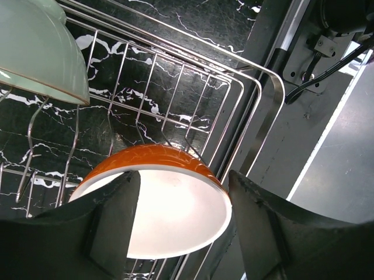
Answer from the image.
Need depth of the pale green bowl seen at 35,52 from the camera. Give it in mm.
It's about 131mm away.

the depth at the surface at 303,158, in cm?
Roughly 34.2cm from the viewpoint.

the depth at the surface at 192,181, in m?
Maybe 0.194m.

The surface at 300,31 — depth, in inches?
Depth: 10.5in.

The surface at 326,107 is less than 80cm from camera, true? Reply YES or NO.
YES

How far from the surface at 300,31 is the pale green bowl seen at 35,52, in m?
Close to 0.271m.

